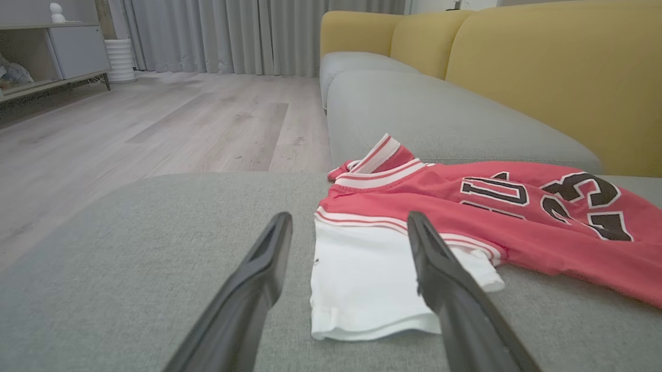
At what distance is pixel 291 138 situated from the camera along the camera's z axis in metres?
1.57

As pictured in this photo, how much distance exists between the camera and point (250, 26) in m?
3.17

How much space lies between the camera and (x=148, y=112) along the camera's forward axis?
1885mm

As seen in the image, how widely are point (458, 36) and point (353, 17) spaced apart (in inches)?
53.68

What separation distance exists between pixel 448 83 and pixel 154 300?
51.29 inches

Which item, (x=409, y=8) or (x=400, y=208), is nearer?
(x=400, y=208)

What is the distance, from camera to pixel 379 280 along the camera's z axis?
0.644 feet

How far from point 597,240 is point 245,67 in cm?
360.9

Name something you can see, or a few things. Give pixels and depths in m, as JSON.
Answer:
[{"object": "wood floor", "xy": [147, 122], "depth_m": 1.696}, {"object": "yellow backrest", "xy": [591, 75], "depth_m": 0.666}]

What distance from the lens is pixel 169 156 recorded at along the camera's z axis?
131.1 cm

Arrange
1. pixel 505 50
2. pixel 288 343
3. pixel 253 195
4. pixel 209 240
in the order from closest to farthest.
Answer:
pixel 288 343
pixel 209 240
pixel 253 195
pixel 505 50

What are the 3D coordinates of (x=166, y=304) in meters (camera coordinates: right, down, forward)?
(-0.107, 0.077, 0.190)

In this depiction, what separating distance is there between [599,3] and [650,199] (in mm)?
690

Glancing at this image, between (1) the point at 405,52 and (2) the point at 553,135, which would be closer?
(2) the point at 553,135

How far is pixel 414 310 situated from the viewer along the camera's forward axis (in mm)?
170

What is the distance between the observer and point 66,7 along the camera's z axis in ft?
7.47

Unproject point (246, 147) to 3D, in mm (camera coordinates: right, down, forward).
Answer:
(-400, -182, 1422)

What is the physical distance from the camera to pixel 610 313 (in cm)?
17.3
